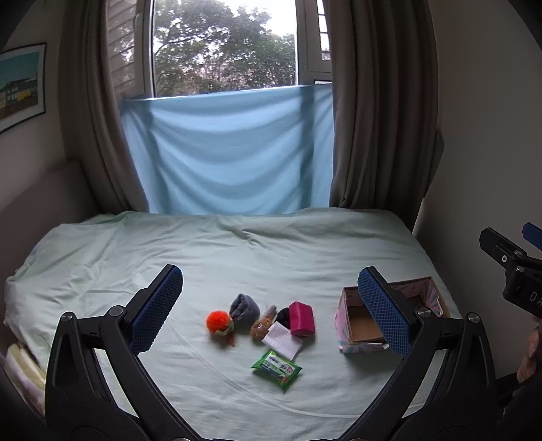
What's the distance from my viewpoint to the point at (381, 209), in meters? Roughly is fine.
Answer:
around 1.09 meters
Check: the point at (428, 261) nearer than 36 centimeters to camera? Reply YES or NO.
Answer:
NO
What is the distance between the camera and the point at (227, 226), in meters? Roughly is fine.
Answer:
around 1.00 meters
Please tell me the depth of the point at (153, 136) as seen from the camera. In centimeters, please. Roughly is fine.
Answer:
around 100 centimeters
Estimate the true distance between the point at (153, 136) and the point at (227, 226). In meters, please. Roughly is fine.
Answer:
around 0.67 meters
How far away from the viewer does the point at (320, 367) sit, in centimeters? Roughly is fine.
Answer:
around 44 centimeters
